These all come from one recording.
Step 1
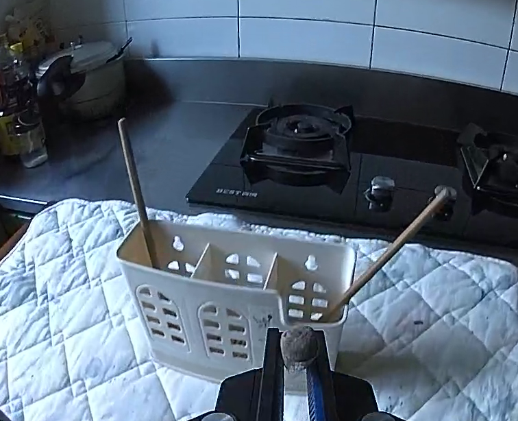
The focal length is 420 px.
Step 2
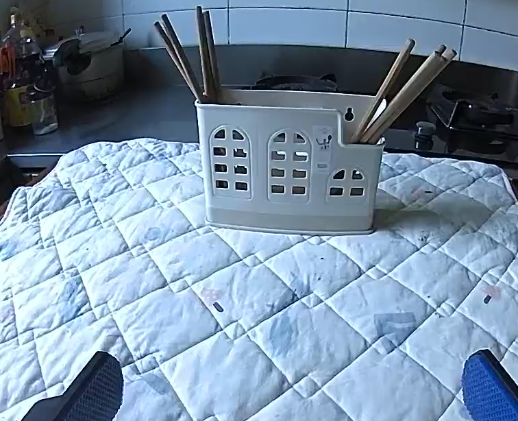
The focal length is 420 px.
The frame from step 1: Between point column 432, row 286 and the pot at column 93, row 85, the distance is 88.4 cm.
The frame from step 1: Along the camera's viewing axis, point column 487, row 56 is 84.9 cm out.
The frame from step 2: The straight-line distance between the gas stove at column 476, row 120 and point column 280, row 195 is 63.4 cm.
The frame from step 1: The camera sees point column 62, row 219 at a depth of 63.5 cm.
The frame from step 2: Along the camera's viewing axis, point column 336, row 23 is 107.6 cm out.
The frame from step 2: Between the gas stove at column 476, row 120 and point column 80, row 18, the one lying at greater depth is point column 80, row 18.
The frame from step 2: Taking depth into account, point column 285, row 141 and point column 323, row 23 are 81.8 cm apart.
